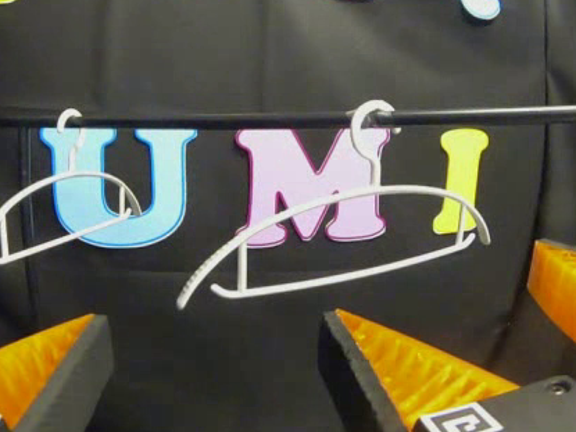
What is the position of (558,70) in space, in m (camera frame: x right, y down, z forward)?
(0.803, -0.407, 1.051)

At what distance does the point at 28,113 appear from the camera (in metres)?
0.748

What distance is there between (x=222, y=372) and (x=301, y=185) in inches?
22.61

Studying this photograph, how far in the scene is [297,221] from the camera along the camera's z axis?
966 mm

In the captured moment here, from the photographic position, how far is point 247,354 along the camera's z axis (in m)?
1.060

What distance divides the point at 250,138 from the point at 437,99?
466 millimetres

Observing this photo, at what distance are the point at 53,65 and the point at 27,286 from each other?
0.554 metres

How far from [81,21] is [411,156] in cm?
80.3

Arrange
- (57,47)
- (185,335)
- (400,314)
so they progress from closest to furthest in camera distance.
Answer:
1. (57,47)
2. (185,335)
3. (400,314)

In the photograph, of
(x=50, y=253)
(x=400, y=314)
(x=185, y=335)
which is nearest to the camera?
(x=50, y=253)

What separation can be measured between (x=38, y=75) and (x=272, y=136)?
50.3cm

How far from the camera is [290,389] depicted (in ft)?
3.735

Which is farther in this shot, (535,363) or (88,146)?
(535,363)

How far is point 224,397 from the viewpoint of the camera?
1.099m

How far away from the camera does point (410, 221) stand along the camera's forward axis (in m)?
1.057

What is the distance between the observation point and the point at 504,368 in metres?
1.355

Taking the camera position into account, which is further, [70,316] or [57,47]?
[70,316]

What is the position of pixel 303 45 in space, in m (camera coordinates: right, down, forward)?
(0.039, -0.398, 0.858)

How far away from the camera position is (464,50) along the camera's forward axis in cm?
96.8

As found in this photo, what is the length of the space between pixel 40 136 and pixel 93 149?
11.5 centimetres

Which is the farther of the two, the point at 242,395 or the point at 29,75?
the point at 242,395

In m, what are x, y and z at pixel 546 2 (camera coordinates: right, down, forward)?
(0.807, -0.640, 1.017)

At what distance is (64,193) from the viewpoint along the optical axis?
31.57 inches
